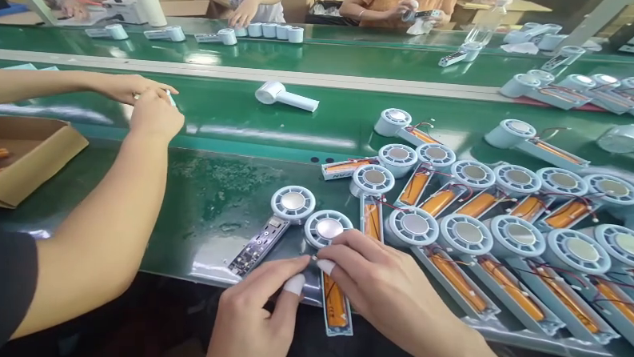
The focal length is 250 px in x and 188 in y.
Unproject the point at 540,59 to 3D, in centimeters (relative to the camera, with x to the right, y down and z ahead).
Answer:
(82.4, -57.4, 90.1)

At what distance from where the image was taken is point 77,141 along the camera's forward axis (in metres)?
0.430

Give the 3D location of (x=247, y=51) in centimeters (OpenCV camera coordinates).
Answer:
(-28.7, -68.5, 90.6)

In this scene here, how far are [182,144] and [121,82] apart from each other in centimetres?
21.5

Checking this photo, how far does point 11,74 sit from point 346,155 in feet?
2.171

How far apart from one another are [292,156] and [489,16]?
1059mm

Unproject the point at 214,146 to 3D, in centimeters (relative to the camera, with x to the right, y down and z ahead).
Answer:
(-20.1, -8.0, 47.8)

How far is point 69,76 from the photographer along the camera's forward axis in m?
0.408

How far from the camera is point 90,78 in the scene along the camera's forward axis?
423 mm

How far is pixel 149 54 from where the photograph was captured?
104.2cm

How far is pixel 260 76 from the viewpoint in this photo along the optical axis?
2.088 feet

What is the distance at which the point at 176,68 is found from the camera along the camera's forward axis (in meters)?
0.624

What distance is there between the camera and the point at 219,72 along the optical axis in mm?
671

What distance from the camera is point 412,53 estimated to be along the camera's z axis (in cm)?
105.0

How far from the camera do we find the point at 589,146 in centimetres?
59.2
